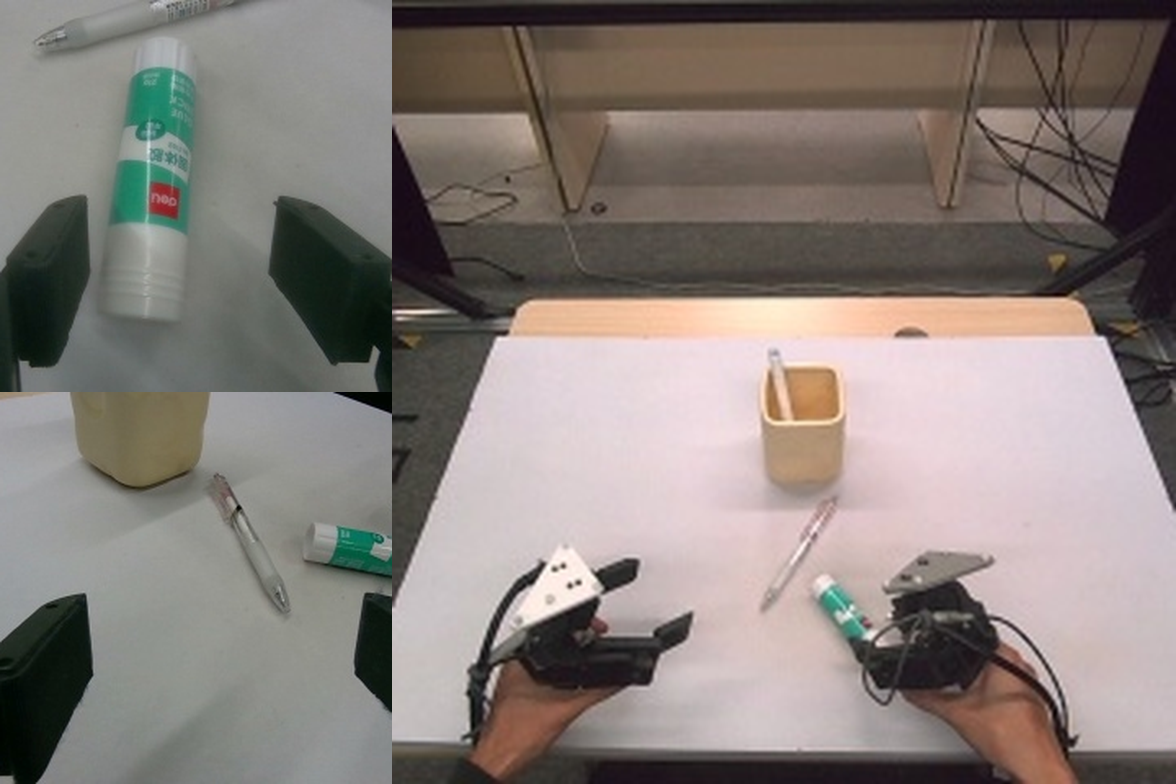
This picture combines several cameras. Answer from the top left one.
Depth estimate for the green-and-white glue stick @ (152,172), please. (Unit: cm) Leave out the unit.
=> 10.6
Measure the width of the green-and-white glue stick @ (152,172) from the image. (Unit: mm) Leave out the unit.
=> 22
